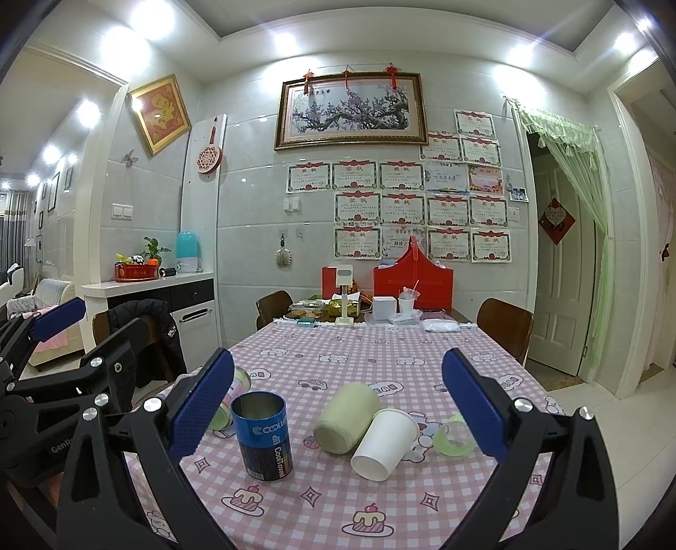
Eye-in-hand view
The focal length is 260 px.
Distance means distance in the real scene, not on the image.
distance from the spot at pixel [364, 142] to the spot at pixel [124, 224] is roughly 5.2 feet
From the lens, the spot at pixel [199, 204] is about 5.5 feet away.
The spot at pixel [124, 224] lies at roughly 3.9 feet from the camera.
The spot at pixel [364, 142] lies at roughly 4.8 feet from the camera.
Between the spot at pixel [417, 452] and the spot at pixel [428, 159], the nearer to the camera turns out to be the spot at pixel [417, 452].
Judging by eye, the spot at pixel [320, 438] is 1.0 feet from the camera.
